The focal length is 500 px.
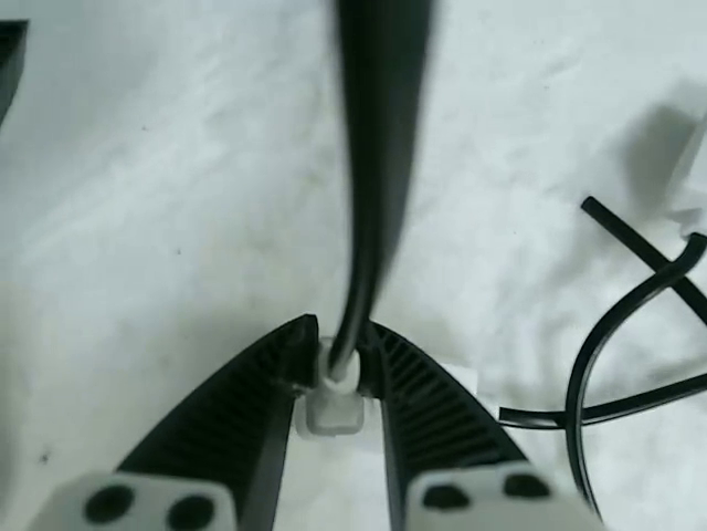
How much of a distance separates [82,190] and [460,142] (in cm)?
13.9

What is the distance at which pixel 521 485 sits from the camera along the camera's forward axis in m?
0.074

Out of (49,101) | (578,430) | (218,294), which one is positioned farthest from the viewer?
(49,101)

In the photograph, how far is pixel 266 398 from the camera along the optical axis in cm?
9.9

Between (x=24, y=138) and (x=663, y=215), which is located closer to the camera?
(x=663, y=215)

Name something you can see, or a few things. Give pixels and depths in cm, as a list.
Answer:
- small white two-prong plug [329,413]: 11.7 cm

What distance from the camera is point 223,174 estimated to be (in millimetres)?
185

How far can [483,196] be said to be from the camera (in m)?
0.177

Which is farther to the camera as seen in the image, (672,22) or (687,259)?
(672,22)

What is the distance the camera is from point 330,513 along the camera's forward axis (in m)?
0.153

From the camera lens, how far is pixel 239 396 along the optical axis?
0.323ft

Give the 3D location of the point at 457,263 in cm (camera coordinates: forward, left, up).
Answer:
(17.0, -3.8, -0.2)

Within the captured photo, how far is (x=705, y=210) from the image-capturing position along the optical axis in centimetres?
15.5

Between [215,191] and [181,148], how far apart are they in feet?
0.074

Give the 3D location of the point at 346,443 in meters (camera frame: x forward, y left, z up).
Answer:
(0.158, 0.000, -0.058)

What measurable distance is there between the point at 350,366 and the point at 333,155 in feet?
0.304

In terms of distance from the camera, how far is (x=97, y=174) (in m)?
0.186

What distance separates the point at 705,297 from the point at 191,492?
0.533 feet
